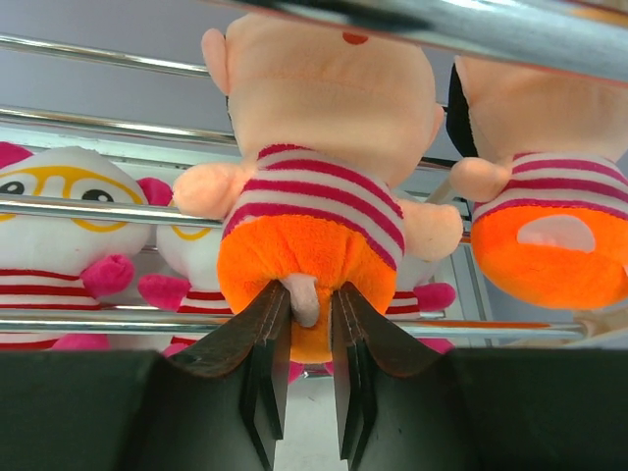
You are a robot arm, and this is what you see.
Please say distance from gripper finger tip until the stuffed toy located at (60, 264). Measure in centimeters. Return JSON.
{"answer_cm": 21.2}

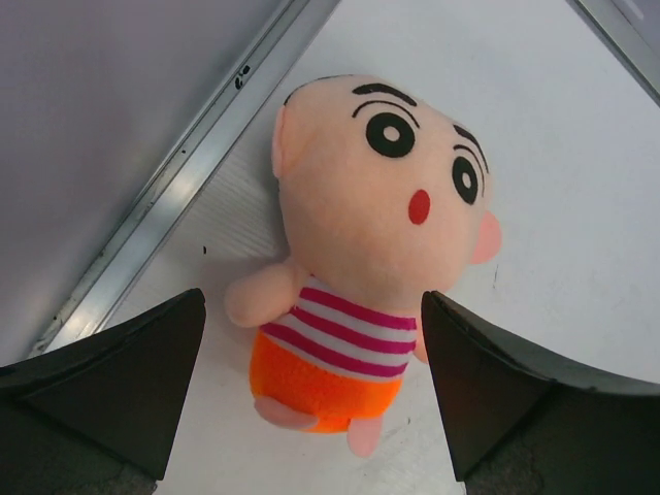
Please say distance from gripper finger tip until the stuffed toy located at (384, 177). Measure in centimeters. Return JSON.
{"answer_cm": 5.6}

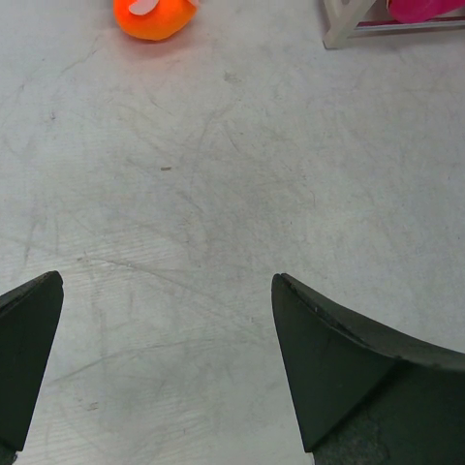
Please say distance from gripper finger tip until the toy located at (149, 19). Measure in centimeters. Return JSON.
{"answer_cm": 30.6}

